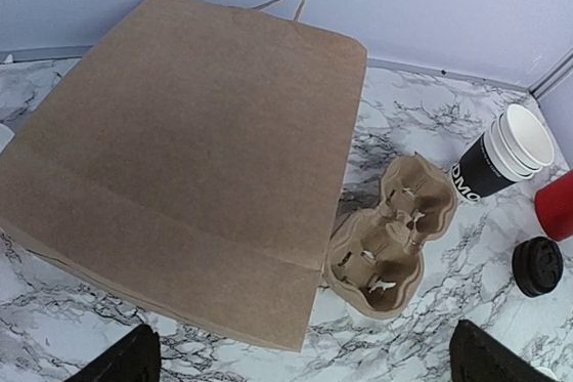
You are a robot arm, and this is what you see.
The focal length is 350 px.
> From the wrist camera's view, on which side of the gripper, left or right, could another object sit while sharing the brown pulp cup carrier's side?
Right
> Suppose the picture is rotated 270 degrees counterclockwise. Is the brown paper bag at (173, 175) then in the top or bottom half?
Top
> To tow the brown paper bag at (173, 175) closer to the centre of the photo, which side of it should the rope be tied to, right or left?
Right
